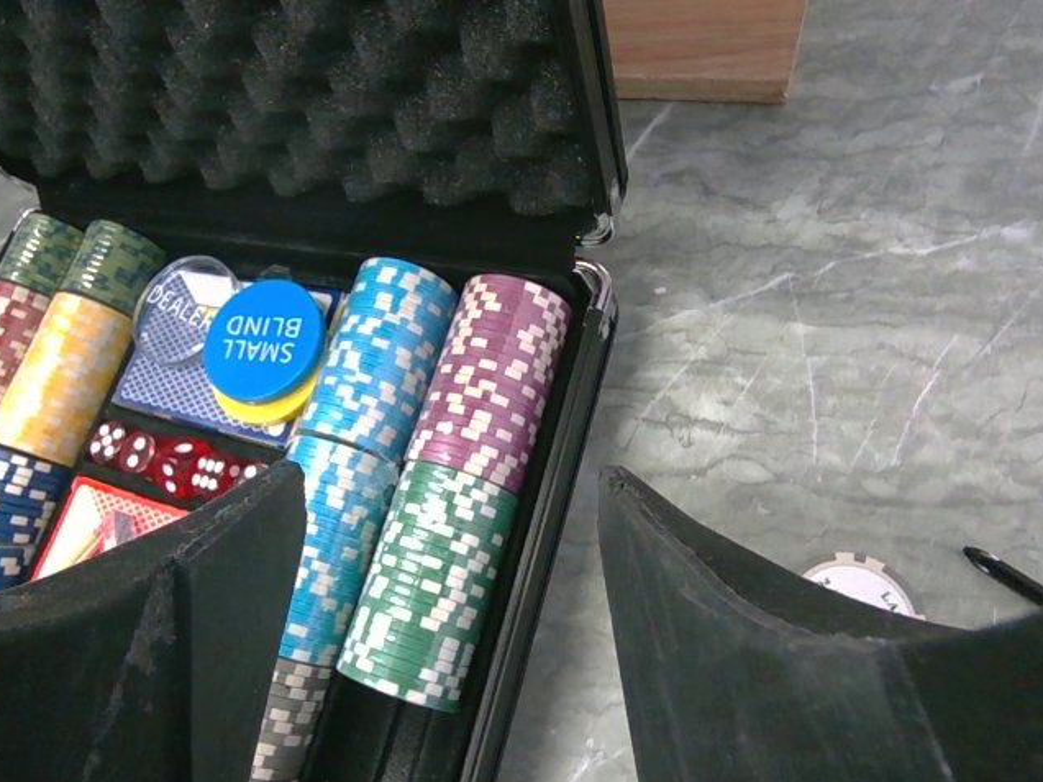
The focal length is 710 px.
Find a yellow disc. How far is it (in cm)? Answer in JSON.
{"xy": [276, 410], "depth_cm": 26.3}
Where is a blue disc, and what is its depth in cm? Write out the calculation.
Position in the image: (266, 335)
Opposite edges: (209, 373), (320, 310)
Size in the image = sqrt((320 - 209)^2 + (373 - 310)^2) = 128 px
Real size: about 4.9 cm
Depth = focal length * real size / size in the image = 710 * 4.9 / 128 = 27.2 cm
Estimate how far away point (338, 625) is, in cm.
22.6
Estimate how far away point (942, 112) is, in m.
0.263
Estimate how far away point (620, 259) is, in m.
0.281
